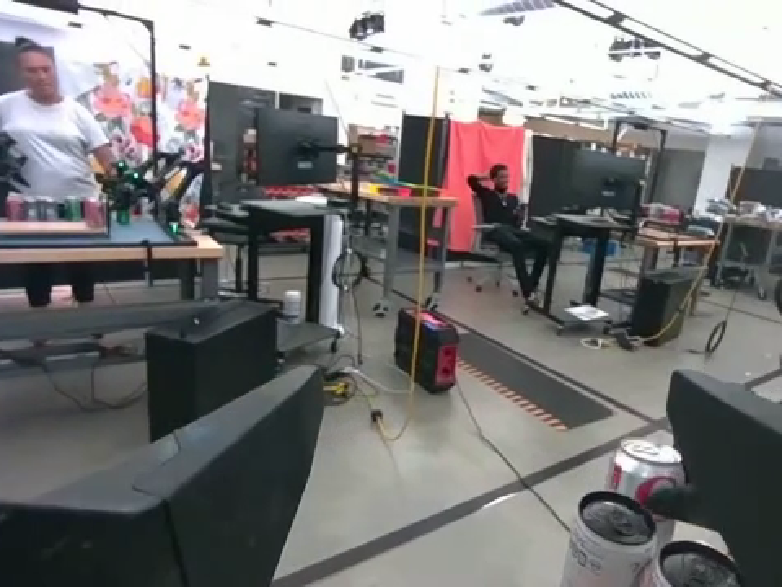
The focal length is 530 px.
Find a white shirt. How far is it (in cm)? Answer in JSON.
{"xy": [56, 131], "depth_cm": 238.5}
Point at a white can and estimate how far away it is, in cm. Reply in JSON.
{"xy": [294, 299], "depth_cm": 349.1}
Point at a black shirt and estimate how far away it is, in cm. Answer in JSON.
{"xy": [500, 203], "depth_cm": 534.8}
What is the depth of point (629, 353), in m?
4.16
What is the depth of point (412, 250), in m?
4.90
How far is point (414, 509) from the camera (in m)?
2.14
